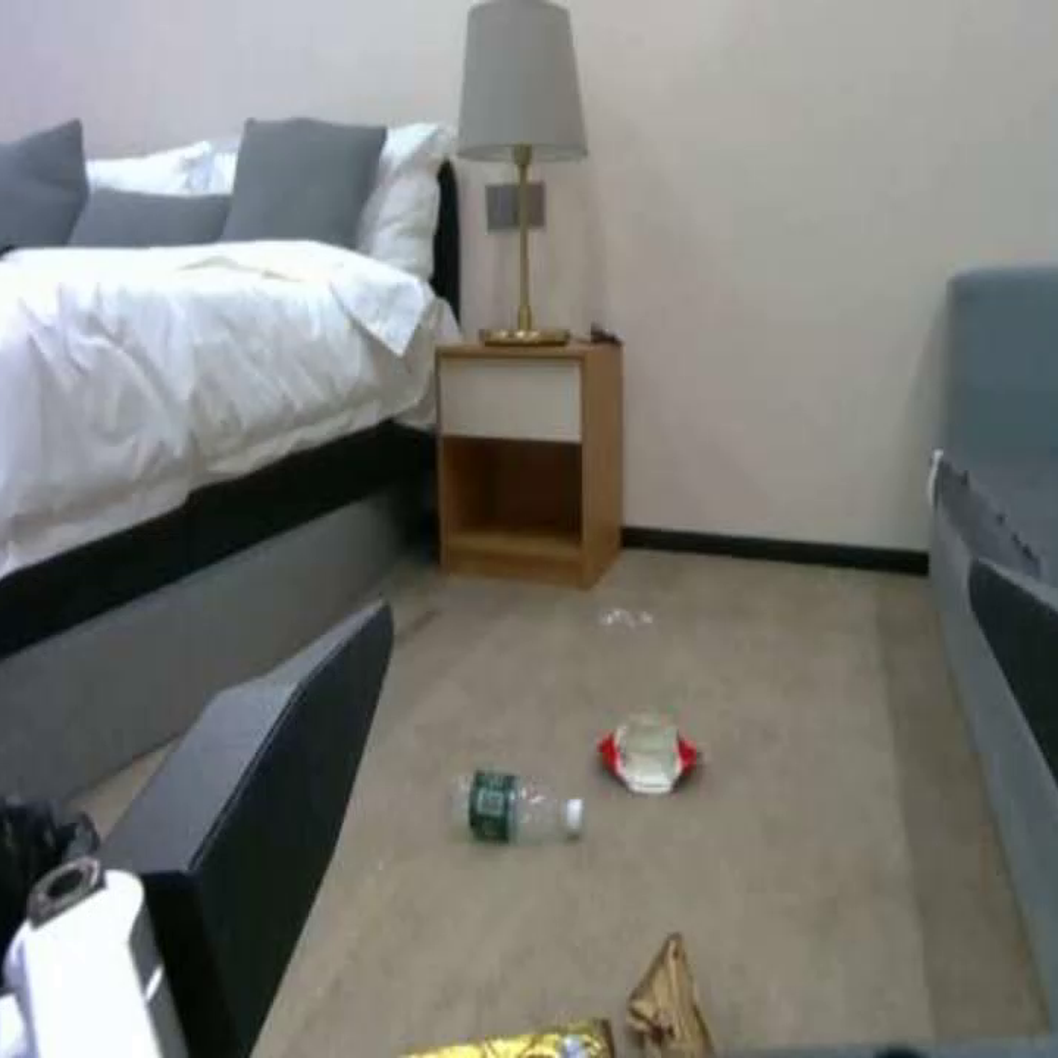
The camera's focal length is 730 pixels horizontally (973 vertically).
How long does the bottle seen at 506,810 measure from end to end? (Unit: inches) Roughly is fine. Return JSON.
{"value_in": 7}
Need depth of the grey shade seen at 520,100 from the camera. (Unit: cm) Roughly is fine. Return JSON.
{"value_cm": 162}
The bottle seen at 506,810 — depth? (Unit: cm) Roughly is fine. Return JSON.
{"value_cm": 94}
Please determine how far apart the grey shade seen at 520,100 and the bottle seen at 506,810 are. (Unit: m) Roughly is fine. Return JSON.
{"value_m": 1.20}
